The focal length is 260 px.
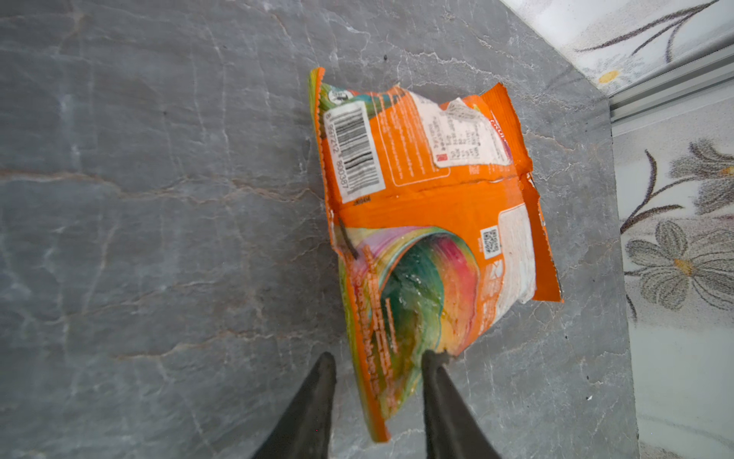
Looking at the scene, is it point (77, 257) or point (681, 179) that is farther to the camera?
point (681, 179)

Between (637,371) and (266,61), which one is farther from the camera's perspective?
(637,371)

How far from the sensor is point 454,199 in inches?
4.06

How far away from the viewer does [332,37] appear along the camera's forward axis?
0.137 metres

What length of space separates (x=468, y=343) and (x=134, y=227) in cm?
13.7

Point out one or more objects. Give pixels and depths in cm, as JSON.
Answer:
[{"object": "orange packet", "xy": [429, 190], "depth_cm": 10.0}]

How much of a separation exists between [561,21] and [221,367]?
410 millimetres

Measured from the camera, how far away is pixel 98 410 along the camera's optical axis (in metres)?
0.079

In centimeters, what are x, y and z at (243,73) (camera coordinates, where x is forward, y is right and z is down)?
(11.2, -5.8, -6.0)

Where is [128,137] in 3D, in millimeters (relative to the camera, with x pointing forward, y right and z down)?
(91, -87, -27)

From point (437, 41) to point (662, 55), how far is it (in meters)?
0.347

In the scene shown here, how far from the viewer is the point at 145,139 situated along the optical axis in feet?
0.306

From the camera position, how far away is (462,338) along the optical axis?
11.1 cm

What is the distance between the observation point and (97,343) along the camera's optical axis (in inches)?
3.19

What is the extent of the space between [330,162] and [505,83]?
186mm

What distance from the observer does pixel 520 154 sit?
0.163 meters

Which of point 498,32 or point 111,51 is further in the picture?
point 498,32

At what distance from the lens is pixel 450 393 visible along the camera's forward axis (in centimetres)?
7.3
